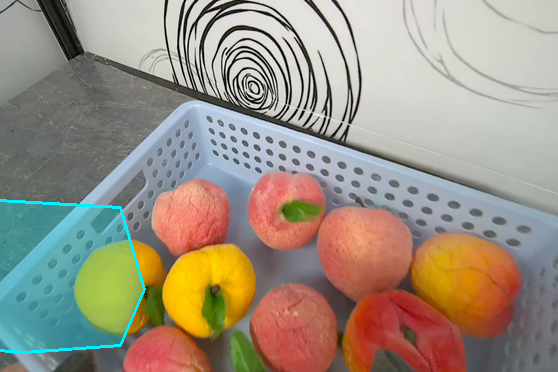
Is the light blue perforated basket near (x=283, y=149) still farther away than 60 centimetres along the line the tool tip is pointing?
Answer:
no
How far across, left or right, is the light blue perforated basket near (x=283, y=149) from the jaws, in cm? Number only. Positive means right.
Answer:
4.6
